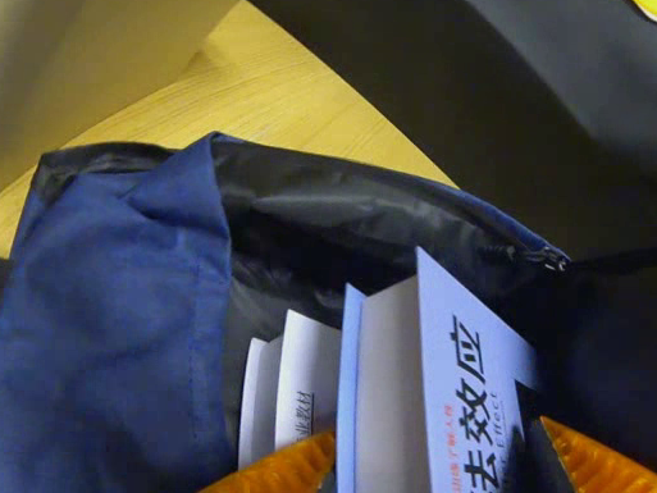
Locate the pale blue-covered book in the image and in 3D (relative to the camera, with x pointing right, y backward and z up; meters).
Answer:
[436, 488], at (0.020, -0.077, -0.064)

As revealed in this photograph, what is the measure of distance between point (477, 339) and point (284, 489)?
0.265ft

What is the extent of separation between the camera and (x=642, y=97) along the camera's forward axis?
312mm

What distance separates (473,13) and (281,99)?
223 millimetres

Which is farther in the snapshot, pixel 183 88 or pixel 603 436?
pixel 183 88

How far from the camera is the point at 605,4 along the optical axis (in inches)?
11.17

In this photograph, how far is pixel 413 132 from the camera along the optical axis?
46.4 centimetres

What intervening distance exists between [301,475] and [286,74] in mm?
411

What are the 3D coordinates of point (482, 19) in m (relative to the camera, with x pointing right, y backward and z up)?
(0.139, -0.345, 0.277)

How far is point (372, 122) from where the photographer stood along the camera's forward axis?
44.6cm

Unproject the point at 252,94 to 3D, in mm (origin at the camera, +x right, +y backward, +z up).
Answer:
(-79, -354, 158)

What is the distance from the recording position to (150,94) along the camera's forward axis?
0.284 meters

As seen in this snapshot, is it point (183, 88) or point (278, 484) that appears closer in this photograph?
point (278, 484)

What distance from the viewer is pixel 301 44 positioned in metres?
0.441

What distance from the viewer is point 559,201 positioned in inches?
16.86

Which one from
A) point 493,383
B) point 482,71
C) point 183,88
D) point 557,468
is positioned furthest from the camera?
point 482,71

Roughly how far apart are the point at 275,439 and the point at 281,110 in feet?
1.055

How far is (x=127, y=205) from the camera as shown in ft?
0.501

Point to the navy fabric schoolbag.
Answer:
[109, 347]
